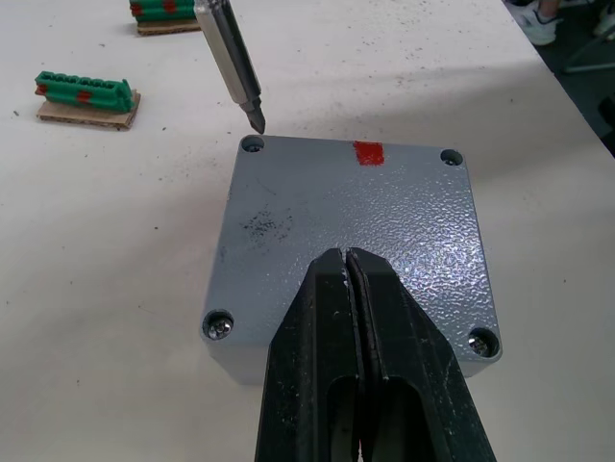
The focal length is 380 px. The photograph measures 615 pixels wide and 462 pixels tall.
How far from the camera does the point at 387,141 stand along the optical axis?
0.689 ft

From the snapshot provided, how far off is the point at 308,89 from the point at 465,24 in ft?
0.454

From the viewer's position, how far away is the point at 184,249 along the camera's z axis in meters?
0.170

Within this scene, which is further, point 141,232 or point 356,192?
point 141,232

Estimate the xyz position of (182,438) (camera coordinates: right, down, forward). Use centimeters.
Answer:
(-4.4, 7.4, 13.2)

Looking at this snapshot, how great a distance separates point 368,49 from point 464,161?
15.9 cm

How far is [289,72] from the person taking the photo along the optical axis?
239 mm

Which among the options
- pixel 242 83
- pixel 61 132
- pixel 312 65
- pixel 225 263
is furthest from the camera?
pixel 312 65

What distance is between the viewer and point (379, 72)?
242 millimetres

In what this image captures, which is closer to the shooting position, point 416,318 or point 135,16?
point 416,318

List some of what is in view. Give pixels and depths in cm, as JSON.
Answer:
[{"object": "lid", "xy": [352, 225], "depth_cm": 11.2}]

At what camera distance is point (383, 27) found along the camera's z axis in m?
0.269

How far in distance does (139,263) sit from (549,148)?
0.733 ft

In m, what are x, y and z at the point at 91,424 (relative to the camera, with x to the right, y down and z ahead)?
(-0.077, 0.070, 0.134)

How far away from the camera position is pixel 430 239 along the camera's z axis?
111mm

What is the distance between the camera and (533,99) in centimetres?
23.3

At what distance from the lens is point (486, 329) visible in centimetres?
9.5

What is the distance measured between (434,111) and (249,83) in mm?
135
